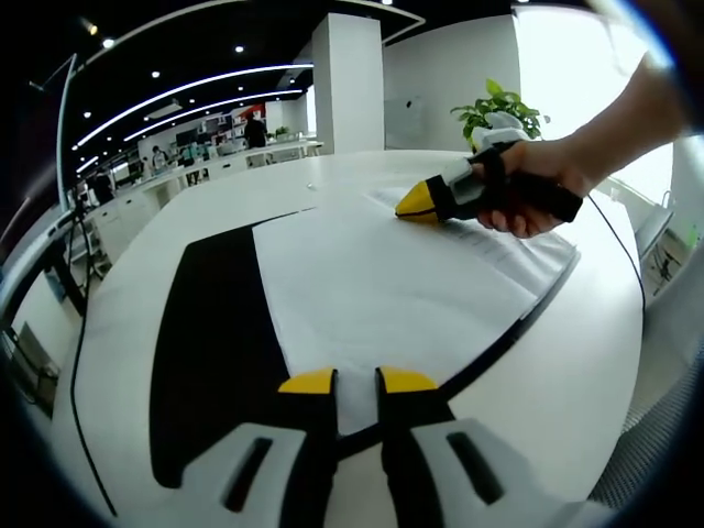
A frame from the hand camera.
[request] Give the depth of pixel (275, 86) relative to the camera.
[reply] ~481.9cm
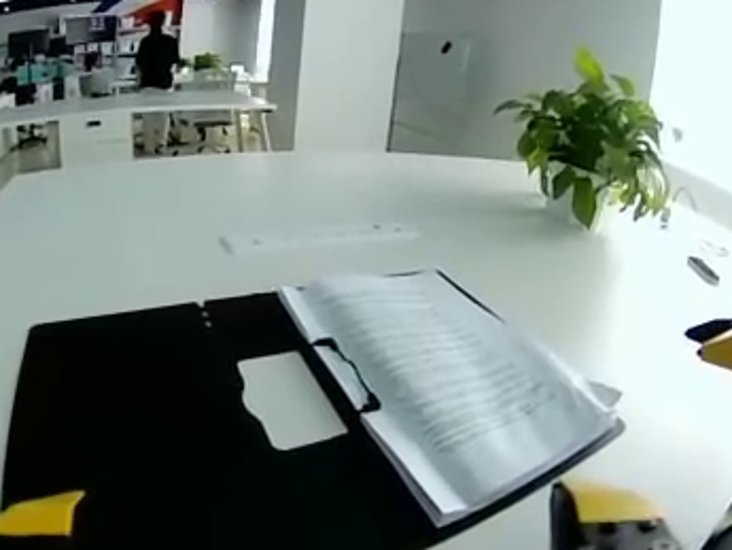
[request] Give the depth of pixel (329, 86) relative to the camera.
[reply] ~280.1cm
